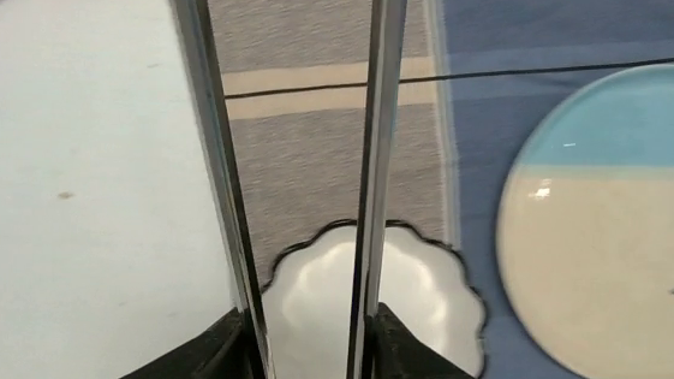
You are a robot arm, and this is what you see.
Operator: If only the left half of the picture were kept, would the part of the blue-and-cream dinner plate at (610, 230) be cropped out?
Robot: yes
Operator: Is the right half of the image free of the part of the blue-and-cream dinner plate at (610, 230)?
Robot: no
